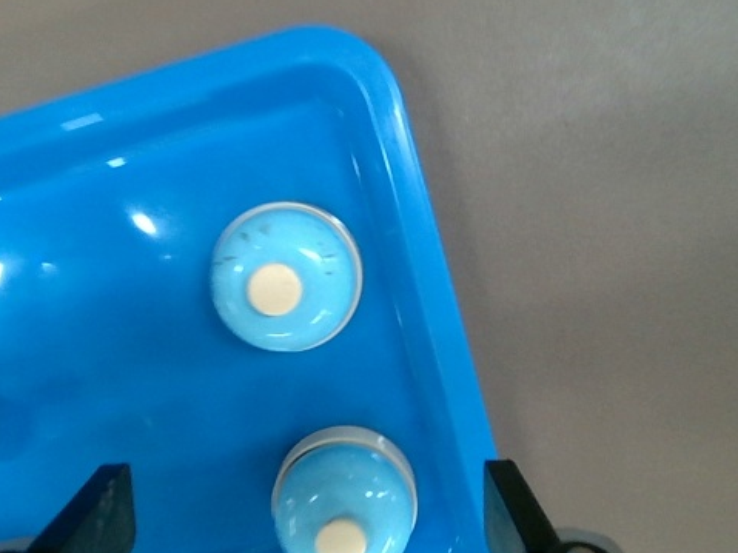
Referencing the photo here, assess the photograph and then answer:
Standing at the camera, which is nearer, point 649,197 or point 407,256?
point 407,256

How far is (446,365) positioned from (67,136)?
17.6cm

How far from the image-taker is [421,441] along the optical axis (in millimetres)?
273

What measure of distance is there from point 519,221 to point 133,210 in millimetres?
171

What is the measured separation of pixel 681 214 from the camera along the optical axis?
26.0 cm

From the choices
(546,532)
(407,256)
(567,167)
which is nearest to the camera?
(546,532)

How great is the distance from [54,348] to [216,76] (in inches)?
5.83

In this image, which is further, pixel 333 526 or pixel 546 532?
pixel 333 526

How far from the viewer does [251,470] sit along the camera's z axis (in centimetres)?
27.8

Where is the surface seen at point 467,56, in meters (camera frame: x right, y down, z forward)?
(0.042, -0.094, 0.253)

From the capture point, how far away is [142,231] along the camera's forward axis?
262 millimetres

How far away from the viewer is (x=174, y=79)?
224 mm

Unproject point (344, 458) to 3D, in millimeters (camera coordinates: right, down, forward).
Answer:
(-10, 76, 250)

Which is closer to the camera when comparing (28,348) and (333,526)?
(333,526)

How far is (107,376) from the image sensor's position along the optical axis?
0.272 metres

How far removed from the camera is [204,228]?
0.262 metres

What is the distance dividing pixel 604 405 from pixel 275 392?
14.9 centimetres

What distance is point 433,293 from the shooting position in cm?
23.3

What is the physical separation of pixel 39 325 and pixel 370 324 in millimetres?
153

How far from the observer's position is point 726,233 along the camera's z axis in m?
0.261

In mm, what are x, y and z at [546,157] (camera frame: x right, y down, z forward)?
(76, -51, 258)

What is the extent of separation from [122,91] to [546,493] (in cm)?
25.2

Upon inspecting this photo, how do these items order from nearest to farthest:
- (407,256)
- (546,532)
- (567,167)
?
(546,532), (407,256), (567,167)
